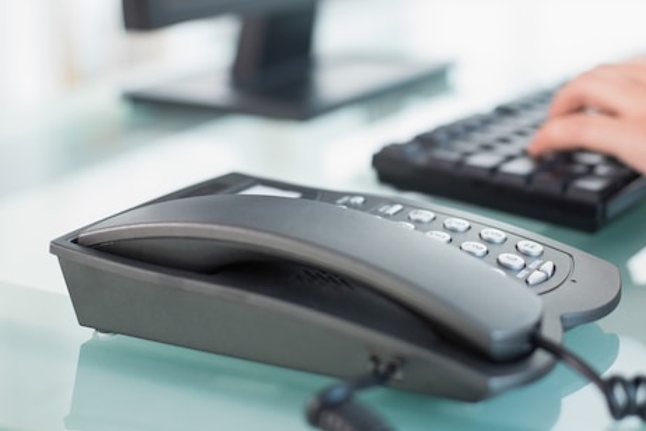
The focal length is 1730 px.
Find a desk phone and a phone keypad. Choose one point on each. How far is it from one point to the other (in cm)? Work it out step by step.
Desk phone: pixel (336, 283), depth: about 66.4 cm
Phone keypad: pixel (483, 244), depth: about 70.6 cm
Gap in the image plane: about 5.9 cm
Depth gap = 70.6 - 66.4 = 4.2 cm
Straight-line distance = sqrt(gap in the image plane^2 + depth gap^2) = sqrt(5.9^2 + 4.2^2) = 7.2 cm
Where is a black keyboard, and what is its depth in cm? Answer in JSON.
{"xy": [512, 171], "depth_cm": 82.3}
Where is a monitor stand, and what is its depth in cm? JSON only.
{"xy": [295, 73], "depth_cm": 110.1}
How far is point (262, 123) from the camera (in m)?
1.002
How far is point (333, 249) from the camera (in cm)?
65.2
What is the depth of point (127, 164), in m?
0.918
